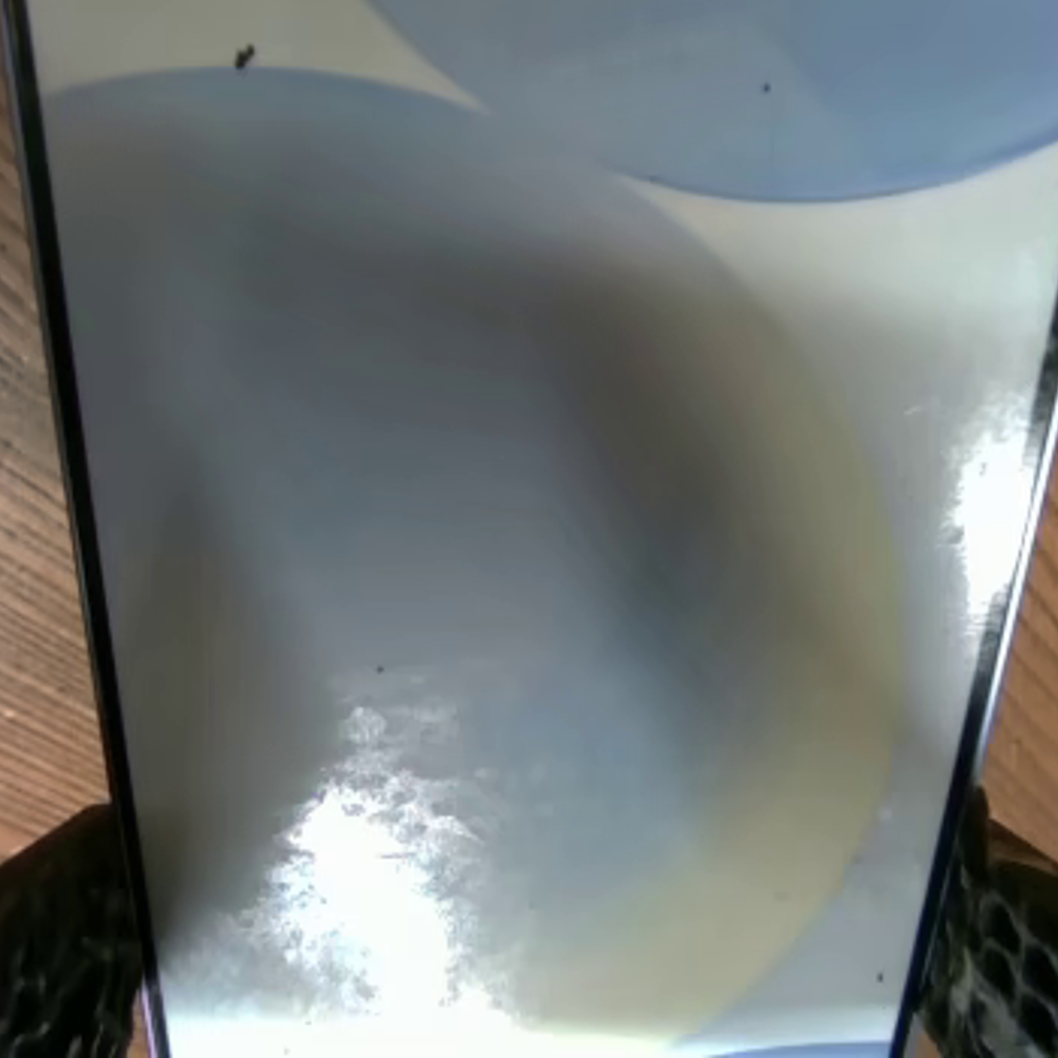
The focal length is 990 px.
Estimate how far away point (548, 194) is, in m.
0.070
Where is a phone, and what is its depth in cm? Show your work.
Position in the image: (563, 267)
Edge pixels: (74, 513), (1035, 513)
Apparent size = 1035 − 74 = 961 px
True size ≈ 7.5 cm
Depth = focal length × true size ÷ apparent size = 990 × 7.5 ÷ 961 = 7.7 cm
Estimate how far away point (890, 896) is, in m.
0.089
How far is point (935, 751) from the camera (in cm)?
8.4
